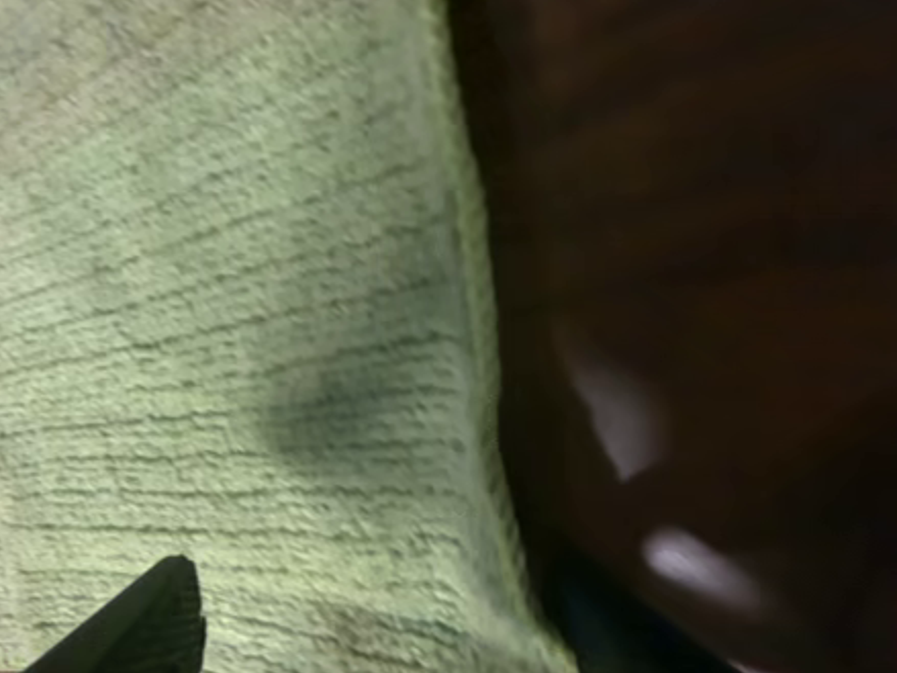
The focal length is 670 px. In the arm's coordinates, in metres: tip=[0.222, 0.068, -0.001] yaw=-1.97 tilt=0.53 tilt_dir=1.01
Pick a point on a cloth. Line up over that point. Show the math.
Cloth: pixel (107, 328)
Going straight down, the gripper lands at: (393, 564)
Offset right in the image: about -0.062 m
Offset up in the image: about 0.028 m
Image right, in the arm's axes = (cos(yaw), sin(yaw)) = (cos(-1.97), sin(-1.97)) = (-0.389, -0.921)
Image up, in the arm's axes = (-sin(yaw), cos(yaw)) = (0.921, -0.389)
Move = offset right * image right + offset up * image up = -0.062 * (-0.389, -0.921) + 0.028 * (0.921, -0.389) = (0.050, 0.046) m
Goal = tip + move = (0.222, 0.068) + (0.050, 0.046) = (0.272, 0.114) m
Length of the move = sqrt(0.050^2 + 0.046^2) = 0.068 m
Lined up to begin with (within 0.02 m)? 0.068 >= 0.02, so no
